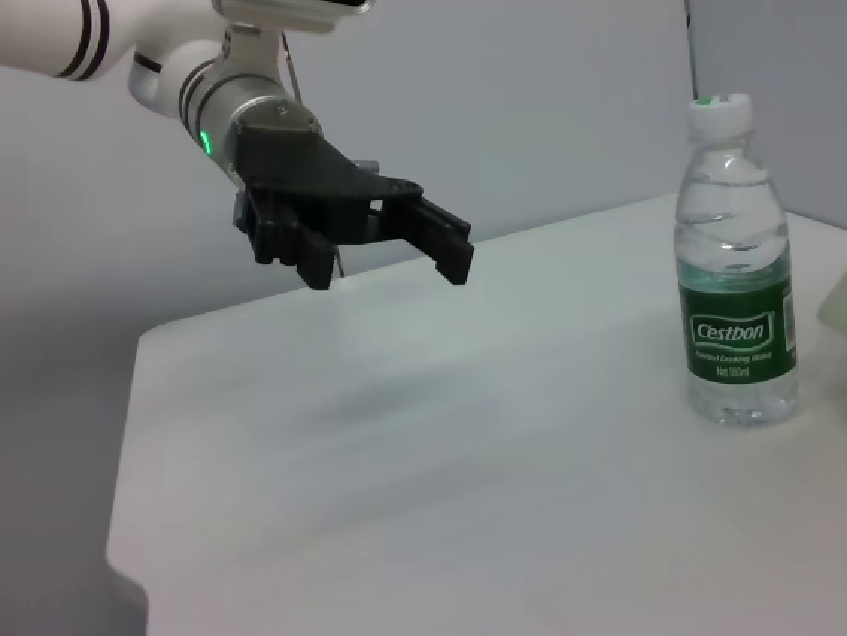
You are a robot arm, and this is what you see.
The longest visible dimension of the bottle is 18.2 cm.
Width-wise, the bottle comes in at 5.9 cm.
